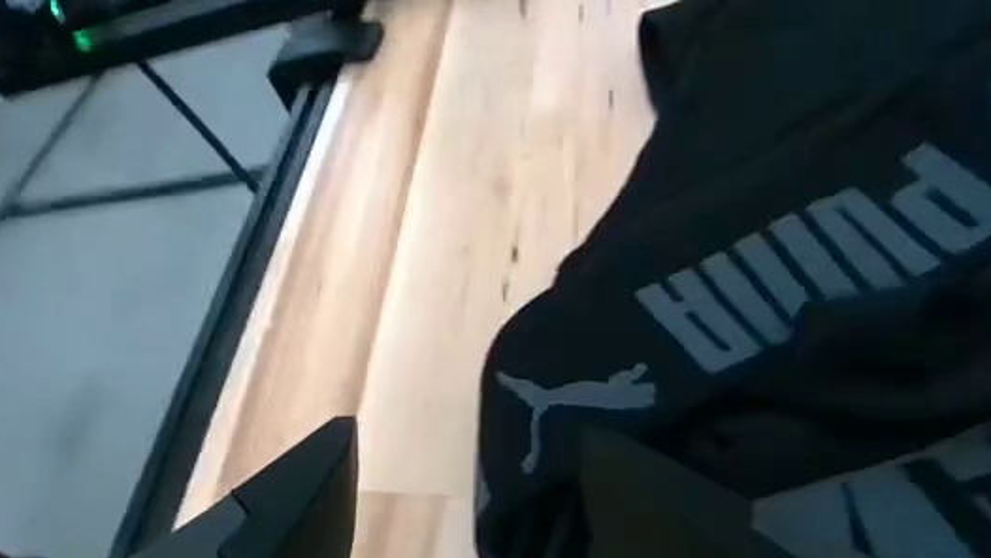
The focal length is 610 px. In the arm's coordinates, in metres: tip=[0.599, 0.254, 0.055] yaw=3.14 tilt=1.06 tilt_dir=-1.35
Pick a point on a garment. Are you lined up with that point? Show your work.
Garment: pixel (790, 283)
Spot straight below the gripper: (514, 510)
Gap right in the image: about 0.063 m
Gap up in the image: about 0.031 m
Image right, in the arm's axes = (cos(yaw), sin(yaw)) = (cos(3.14), sin(3.14)) = (-1.000, 0.002)
Image up, in the arm's axes = (-sin(yaw), cos(yaw)) = (-0.002, -1.000)
Move = gap right * image right + gap up * image up = 0.063 * (-1.000, 0.002) + 0.031 * (-0.002, -1.000) = (-0.063, -0.031) m
Goal = tip + move = (0.599, 0.254) + (-0.063, -0.031) = (0.536, 0.223) m
Length of the move = sqrt((-0.063)^2 + (-0.031)^2) = 0.070 m
Lined up (within 0.02 m)? 0.070 >= 0.02, so no
